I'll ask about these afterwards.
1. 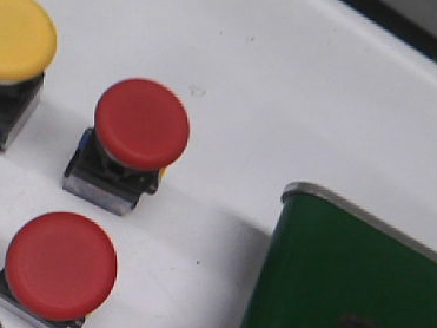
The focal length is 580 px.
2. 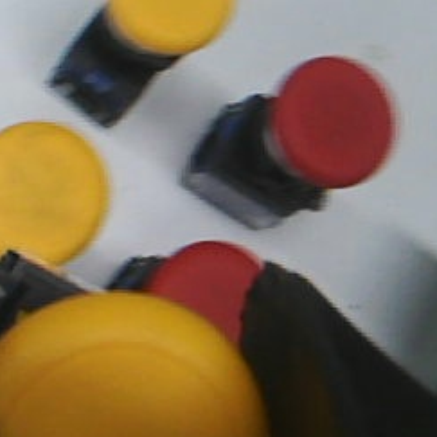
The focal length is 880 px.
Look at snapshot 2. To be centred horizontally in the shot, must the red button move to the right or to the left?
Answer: Left
